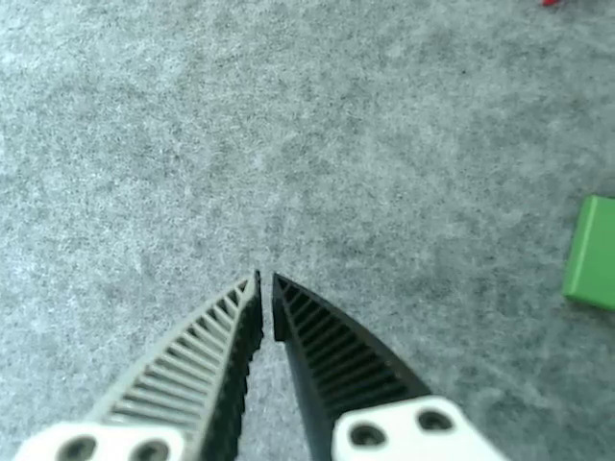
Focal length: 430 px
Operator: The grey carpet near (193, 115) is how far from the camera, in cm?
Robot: 16.8cm
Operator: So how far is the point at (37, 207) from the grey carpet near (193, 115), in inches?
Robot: 2.8in
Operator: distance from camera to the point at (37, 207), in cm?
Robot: 17.2cm
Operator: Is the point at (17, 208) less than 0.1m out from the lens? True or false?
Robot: false
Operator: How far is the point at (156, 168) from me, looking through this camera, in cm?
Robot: 16.7cm
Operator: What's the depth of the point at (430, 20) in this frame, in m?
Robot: 0.160m
